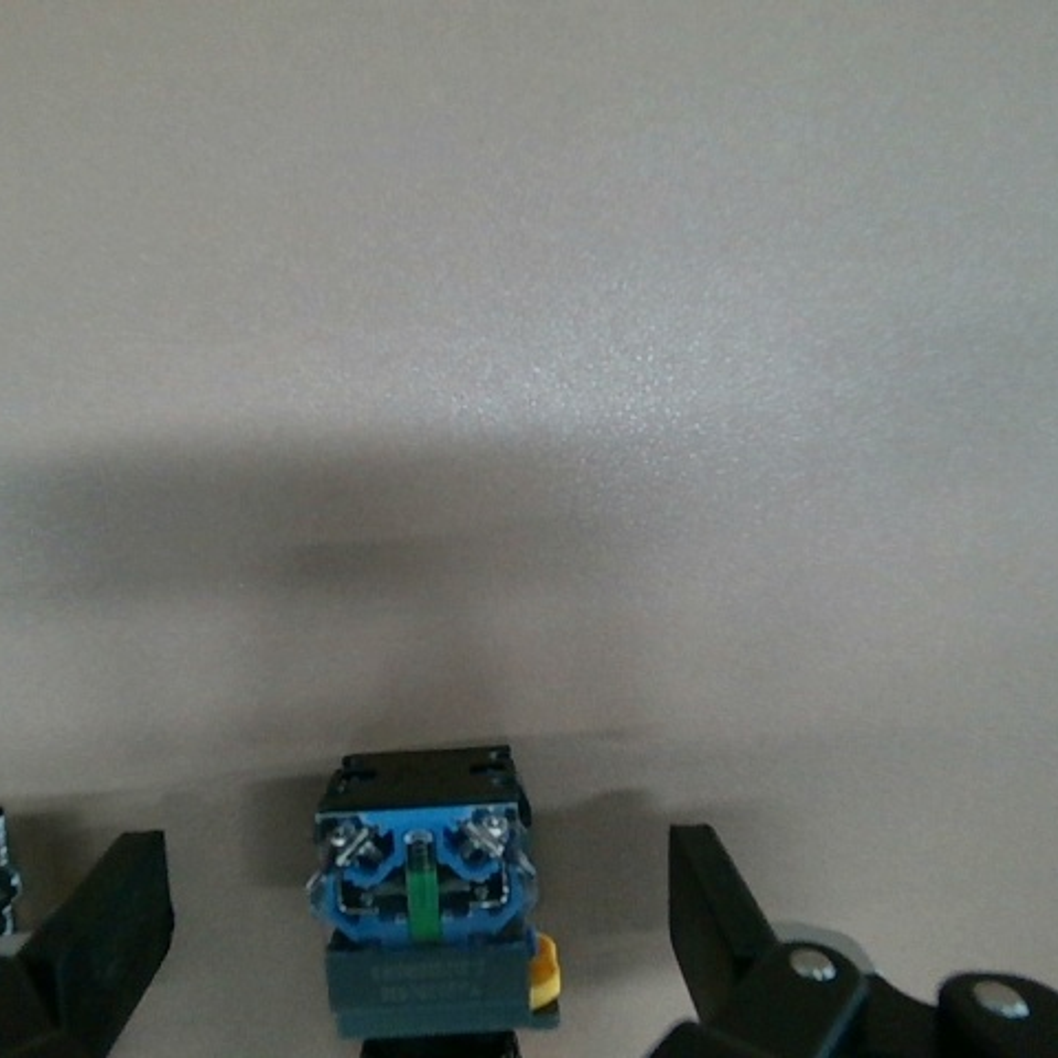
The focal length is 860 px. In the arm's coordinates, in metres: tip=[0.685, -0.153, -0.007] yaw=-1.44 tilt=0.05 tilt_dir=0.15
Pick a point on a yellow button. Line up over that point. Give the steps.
Yellow button: at (545, 973)
Where the gripper would land: (418, 842)
Offset right in the picture ≈ 0.022 m
Offset up in the picture ≈ -0.016 m
Picture right, in the arm's axes = (cos(yaw), sin(yaw)) = (cos(-1.44), sin(-1.44)) = (0.130, -0.991)
Picture up, in the arm's axes = (-sin(yaw), cos(yaw)) = (0.991, 0.130)
Move = offset right × picture right + offset up × picture up = 0.022 × (0.130, -0.991) + (-0.016) × (0.991, 0.130) = (-0.013, -0.024) m
New position = tip + move = (0.685, -0.153) + (-0.013, -0.024) = (0.672, -0.177) m
Length of the move = √((-0.013)² + (-0.024)²) = 0.027 m
Lined up already (within 0.02 m)? 0.027 ≥ 0.02, so no
